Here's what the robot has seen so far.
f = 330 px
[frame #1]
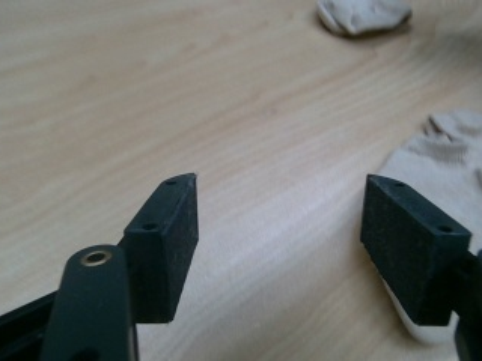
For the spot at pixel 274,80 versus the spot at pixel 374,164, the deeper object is the spot at pixel 274,80.
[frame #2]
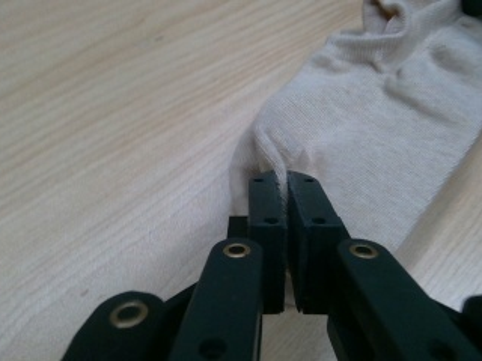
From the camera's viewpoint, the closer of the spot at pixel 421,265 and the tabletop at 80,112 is the spot at pixel 421,265.
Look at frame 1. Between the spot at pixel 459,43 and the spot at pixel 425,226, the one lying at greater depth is the spot at pixel 459,43.
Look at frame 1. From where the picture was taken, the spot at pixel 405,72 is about 27.2 centimetres away.
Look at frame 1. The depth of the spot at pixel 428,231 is 7.0 centimetres.
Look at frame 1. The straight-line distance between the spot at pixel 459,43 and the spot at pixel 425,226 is 32.7 centimetres.
